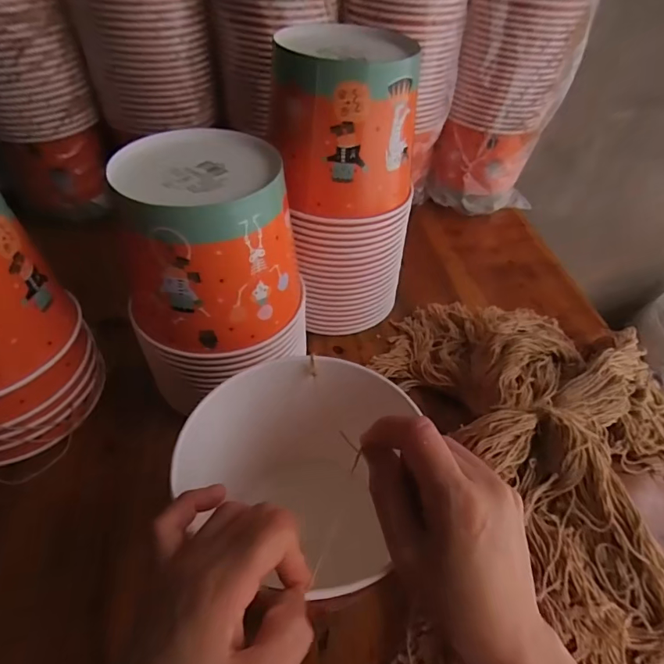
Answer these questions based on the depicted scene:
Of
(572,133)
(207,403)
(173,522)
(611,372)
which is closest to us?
(173,522)

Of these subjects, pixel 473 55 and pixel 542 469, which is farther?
pixel 473 55

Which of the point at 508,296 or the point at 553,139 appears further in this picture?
the point at 553,139

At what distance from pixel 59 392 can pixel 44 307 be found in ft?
0.28

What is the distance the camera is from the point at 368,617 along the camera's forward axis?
0.35 m

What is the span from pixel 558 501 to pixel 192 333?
1.061ft

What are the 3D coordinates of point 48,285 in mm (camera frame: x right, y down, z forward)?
(-242, -40, 391)

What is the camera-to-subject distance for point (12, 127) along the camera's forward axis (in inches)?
22.72

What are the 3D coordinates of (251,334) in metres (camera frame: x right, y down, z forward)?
(-0.069, 0.002, 0.392)

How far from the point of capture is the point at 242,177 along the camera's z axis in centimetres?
36.0

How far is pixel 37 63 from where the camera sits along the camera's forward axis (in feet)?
1.79

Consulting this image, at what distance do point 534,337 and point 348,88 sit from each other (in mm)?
291

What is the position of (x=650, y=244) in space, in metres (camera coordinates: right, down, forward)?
(0.734, -0.203, 1.058)

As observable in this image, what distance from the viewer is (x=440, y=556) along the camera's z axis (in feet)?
0.71

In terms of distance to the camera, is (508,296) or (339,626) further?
(508,296)

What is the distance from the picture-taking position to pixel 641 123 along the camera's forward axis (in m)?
0.86

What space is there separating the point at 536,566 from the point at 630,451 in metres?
0.19

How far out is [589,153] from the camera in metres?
0.90

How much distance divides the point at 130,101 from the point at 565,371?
61.1cm

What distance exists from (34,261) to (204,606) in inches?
12.56

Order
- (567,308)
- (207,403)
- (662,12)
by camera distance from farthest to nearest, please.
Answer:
1. (662,12)
2. (567,308)
3. (207,403)

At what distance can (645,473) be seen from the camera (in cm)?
42.9

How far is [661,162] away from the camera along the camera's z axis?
3.029 ft
